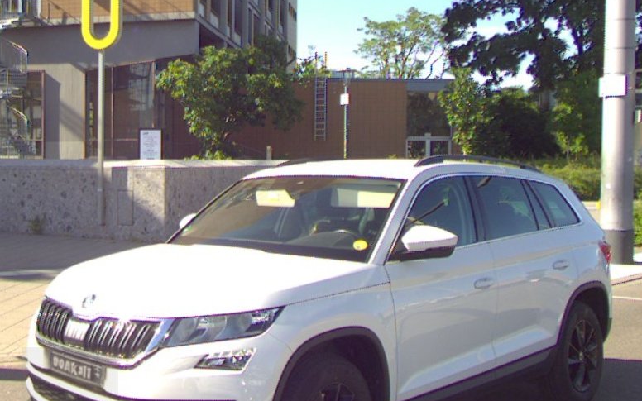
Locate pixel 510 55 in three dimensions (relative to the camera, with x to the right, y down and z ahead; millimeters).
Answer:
(11731, -8998, 57151)

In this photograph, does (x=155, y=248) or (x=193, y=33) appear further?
(x=193, y=33)

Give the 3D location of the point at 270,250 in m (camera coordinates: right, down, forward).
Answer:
(-0.28, 0.26, 4.44)

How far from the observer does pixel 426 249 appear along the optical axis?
4473 mm

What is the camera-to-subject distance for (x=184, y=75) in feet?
110

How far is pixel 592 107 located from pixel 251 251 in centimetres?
4044

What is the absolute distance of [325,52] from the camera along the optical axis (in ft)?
120

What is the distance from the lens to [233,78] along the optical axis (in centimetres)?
3564

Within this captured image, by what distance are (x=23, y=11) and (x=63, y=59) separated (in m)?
2.99

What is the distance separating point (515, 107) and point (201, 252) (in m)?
59.7

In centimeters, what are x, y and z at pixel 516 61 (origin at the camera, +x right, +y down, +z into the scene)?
(1203, -864, 5709)

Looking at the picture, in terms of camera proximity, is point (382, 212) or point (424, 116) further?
point (424, 116)

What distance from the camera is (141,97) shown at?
135 feet

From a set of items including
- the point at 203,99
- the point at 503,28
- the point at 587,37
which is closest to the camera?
the point at 203,99

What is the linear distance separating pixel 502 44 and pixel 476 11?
13.2 feet

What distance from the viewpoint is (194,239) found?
5.05m

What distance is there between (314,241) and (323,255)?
216 mm

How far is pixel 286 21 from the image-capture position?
7079cm

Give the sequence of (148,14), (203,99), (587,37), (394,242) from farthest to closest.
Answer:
(587,37), (148,14), (203,99), (394,242)

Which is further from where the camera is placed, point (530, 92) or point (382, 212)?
point (530, 92)

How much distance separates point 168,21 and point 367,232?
112 feet

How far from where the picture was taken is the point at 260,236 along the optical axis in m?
4.85

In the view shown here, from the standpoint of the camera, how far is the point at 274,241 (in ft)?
15.5
